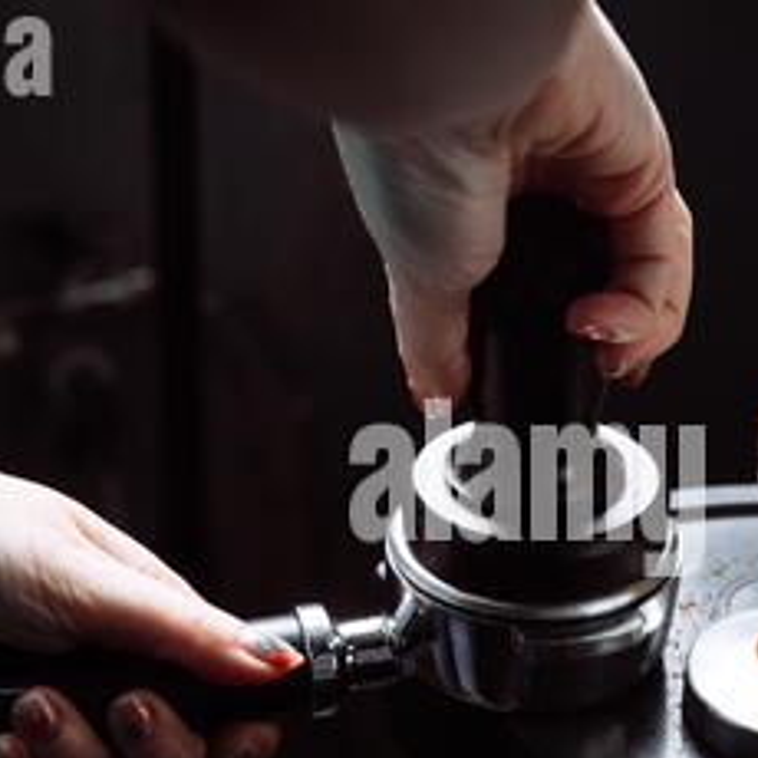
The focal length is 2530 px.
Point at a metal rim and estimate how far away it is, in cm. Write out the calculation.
Location: (528, 611)
Endpoints: (393, 571), (673, 581)
Size in the image = √((673 − 393)² + (581 − 571)²) = 280 px
True size ≈ 6.6 cm
Depth = focal length × true size / size in the image = 2530 × 6.6 / 280 = 59.6 cm
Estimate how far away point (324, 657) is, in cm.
58.0
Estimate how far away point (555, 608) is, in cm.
59.1
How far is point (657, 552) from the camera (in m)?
0.60
